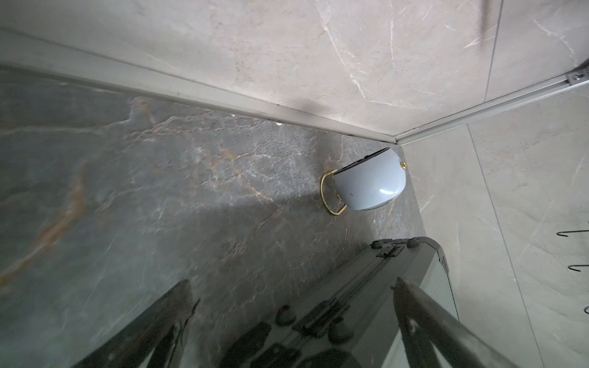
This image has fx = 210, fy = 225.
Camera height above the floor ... 161mm
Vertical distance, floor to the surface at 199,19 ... 48mm
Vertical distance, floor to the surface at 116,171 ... 0mm
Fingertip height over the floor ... 87mm
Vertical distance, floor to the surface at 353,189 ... 49mm
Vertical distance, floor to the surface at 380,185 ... 80mm
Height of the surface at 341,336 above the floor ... 77mm
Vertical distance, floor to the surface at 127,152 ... 0mm
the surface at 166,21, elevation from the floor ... 36mm
